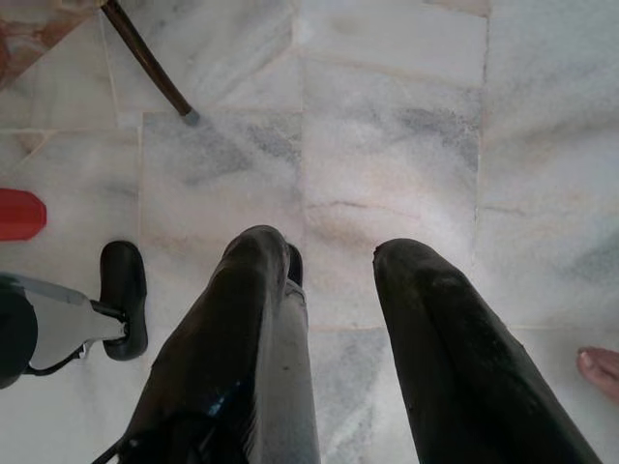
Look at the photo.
Operator: Are the camera and the spot at (71, 412) separated by more than 100 centimeters? Answer yes or no.
Robot: no
Operator: Are the camera and the spot at (368, 333) separated by more than 34 centimeters? Answer yes or no.
Robot: yes
Operator: Are the camera and the spot at (547, 214) separated by more than 100 centimeters? Answer yes or no.
Robot: no
Operator: Are the camera and the spot at (335, 368) separated by more than 90 centimeters? Answer yes or no.
Robot: no
Operator: Are the camera and the spot at (170, 209) separated by more than 40 centimeters? Answer yes or no.
Robot: yes
